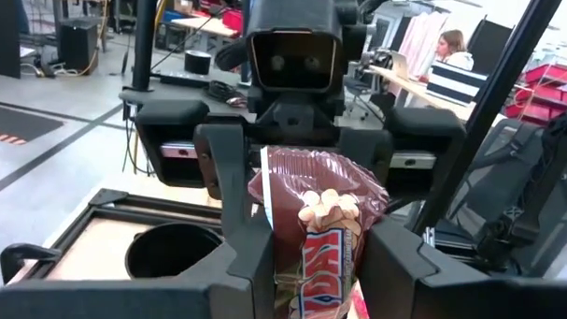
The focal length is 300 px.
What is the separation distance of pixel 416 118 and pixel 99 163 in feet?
8.51

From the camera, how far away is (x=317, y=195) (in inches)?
3.40

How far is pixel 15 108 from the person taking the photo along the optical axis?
2757 millimetres

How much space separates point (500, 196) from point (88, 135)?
2.98m

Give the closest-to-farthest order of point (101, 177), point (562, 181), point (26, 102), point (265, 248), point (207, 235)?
point (265, 248) → point (207, 235) → point (562, 181) → point (101, 177) → point (26, 102)

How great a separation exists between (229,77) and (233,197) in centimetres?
113.9

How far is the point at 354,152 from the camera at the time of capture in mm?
157

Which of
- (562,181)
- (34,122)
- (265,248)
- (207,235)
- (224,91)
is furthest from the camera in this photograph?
(34,122)

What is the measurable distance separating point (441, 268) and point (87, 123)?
10.900ft

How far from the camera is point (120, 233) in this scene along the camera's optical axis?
60.4 cm

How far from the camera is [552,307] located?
3.5 cm

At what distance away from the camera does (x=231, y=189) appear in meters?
0.15

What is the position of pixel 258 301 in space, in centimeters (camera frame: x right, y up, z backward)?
(-0.6, -3.3, -7.0)

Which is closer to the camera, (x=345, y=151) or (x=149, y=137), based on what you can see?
(x=345, y=151)

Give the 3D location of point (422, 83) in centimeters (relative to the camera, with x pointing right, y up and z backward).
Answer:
(128.8, 70.0, -278.4)

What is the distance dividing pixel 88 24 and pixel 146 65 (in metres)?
3.94

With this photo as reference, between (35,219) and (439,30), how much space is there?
12.105 feet

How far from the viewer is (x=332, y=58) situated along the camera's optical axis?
0.523 ft

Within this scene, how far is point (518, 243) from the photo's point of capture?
725 millimetres

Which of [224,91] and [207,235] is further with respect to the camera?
[224,91]

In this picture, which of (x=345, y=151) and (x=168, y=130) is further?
(x=168, y=130)

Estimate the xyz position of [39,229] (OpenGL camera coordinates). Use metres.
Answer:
(-1.320, -0.379, -1.627)

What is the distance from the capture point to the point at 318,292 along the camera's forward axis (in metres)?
0.09
